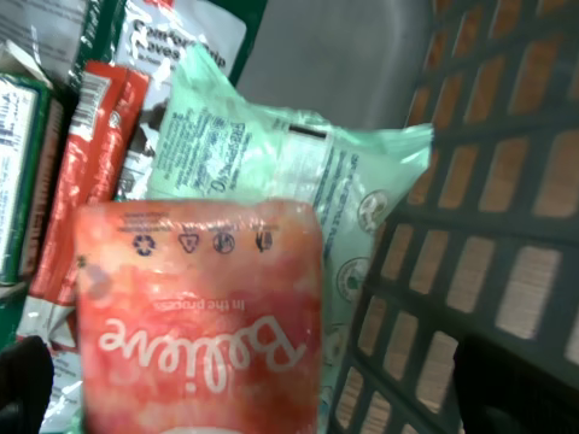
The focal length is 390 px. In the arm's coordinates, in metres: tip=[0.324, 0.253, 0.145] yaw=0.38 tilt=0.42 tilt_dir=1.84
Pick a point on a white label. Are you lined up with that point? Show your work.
White label: at (9, 100)
Where the gripper would land: (251, 356)
Offset right in the picture ≈ -0.103 m
Offset up in the picture ≈ 0.081 m
Picture right, in the arm's axes = (cos(yaw), sin(yaw)) = (cos(0.38), sin(0.38)) = (0.929, 0.371)
Picture up, in the arm's axes = (-sin(yaw), cos(yaw)) = (-0.371, 0.929)
Move = offset right × picture right + offset up × picture up = -0.103 × (0.929, 0.371) + 0.081 × (-0.371, 0.929) = (-0.126, 0.037) m
New position = tip + move = (0.324, 0.253) + (-0.126, 0.037) = (0.198, 0.290) m
Distance to move = √((-0.126)² + 0.037²) = 0.131 m
Lined up (within 0.02 m)? 0.131 ≥ 0.02, so no
